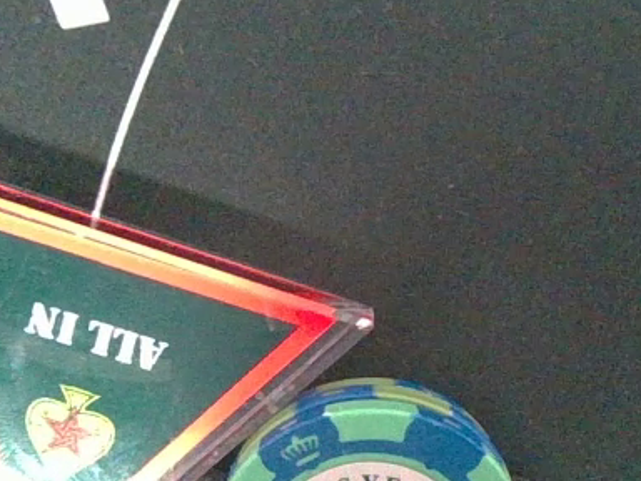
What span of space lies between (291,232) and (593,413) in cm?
5.0

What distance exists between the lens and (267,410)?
0.087m

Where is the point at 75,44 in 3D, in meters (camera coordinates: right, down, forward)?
(-0.032, -0.026, 0.090)

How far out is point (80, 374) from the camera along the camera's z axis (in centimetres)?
8.9

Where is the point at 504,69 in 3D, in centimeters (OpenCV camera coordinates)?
(2.4, -2.2, 8.6)

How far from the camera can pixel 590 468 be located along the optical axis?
0.297ft

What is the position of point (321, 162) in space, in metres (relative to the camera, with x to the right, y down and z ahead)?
(0.000, -0.010, 0.089)

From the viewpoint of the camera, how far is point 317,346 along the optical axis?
8.6 centimetres

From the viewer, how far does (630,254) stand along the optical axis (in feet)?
0.286

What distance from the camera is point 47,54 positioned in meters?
0.090

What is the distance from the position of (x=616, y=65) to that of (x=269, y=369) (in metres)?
0.061

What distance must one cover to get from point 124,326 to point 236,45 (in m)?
0.040

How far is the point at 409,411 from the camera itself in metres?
0.077

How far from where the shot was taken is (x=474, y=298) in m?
0.089

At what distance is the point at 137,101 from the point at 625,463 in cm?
8.5

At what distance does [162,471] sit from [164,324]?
21mm

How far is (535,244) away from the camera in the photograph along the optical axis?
0.088m
